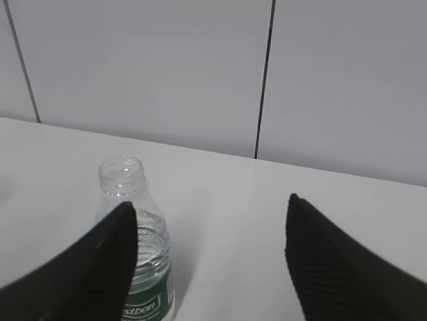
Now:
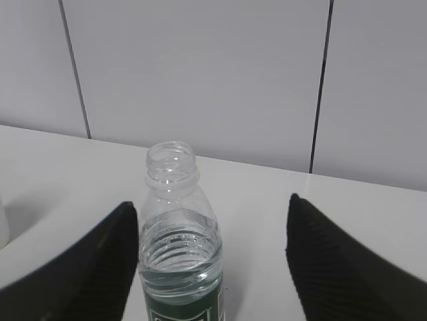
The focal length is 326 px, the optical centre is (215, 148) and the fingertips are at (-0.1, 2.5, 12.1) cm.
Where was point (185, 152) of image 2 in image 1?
[134, 165]
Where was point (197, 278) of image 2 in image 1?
[150, 269]
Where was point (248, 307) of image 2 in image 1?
[195, 285]
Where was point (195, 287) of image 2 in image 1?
[149, 277]
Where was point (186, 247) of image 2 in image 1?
[139, 241]
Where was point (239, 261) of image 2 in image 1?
[187, 244]
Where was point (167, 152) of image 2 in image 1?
[118, 164]
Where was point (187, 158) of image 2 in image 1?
[137, 172]
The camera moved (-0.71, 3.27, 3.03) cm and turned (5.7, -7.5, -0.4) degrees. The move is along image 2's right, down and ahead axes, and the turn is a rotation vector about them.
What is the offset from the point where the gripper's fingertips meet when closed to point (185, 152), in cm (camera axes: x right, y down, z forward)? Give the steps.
Same point in image 1: (134, 165)
Lens distortion: small
Corrected for the turn = (134, 165) rotated by (-5.7, 7.5, 0.4) degrees = (177, 197)
Shift in y = 197 - 152 = 45 px
Pixels from centre = 197 - 148 = 49 px
Depth = (focal length × move down - pixels from centre × move ahead) / shift = (326 × 3.27 - 49 × 3.03) / 45 = (1066.02 - 148.47) / 45 = 917.55 / 45 = 20.4 cm
Right of the camera = (x - centre x) × depth / focal length = (185 - 215) × 20.4 / 326 = -1.9 cm
Down from the camera = (y - centre y) × depth / focal length = (152 - 148) × 20.4 / 326 = 0.3 cm
Offset = (right, down, depth) - fingertips = (-1.9, 0.3, 20.4) - (-0.1, 2.5, 12.1) = (-1.8, -2.2, 8.3) cm
If I closed now, would that point be between the fingertips? no
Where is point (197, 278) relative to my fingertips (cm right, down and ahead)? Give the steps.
Same point in image 1: (150, 269)
Lens distortion: small
Corrected for the turn = (150, 269) rotated by (-5.7, 7.5, 0.4) degrees = (191, 305)
Shift in y = 305 - 278 = 27 px
Pixels from centre = 305 - 148 = 157 px
Depth = (focal length × move down - pixels from centre × move ahead) / shift = (326 × 3.27 - 157 × 3.03) / 27 = (1066.02 - 475.71) / 27 = 590.31 / 27 = 21.9 cm
Right of the camera = (x - centre x) × depth / focal length = (197 - 215) × 21.9 / 326 = -1.2 cm
Down from the camera = (y - centre y) × depth / focal length = (278 - 148) × 21.9 / 326 = 8.7 cm
Offset = (right, down, depth) - fingertips = (-1.2, 8.7, 21.9) - (-0.1, 2.5, 12.1) = (-1.1, 6.2, 9.8) cm
If I closed now, would that point be between the fingertips? no
